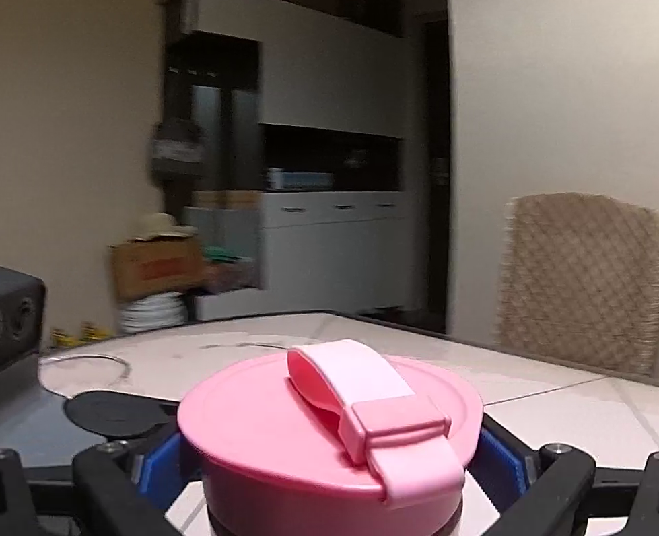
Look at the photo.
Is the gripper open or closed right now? Its fingers are partly open, with an object held between them.
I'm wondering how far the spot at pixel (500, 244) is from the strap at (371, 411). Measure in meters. 1.36m
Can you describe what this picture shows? A black and blue gripper holds a pink-lidded container with a strap over a light-coloured table, with a patterned chair, white cabinets and a cardboard box in the background.
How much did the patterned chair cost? Can't tell from the photo.
